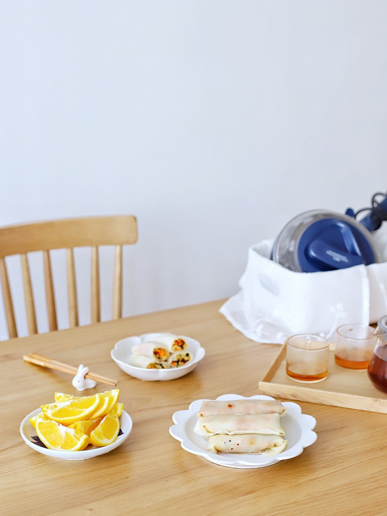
How long do you think the rolled pancake wrap at x=240, y=424 is? In meters, please.
Answer:
0.12
need width of the glass cup at x=307, y=357
In meters, please.
Answer:
0.07
I'm curious how wide the citrus slice at x=71, y=409 is. In meters, please.
Answer:
0.03
What is the longest dimension of the white bowl at x=290, y=423? In meters, please.
Answer:
0.20
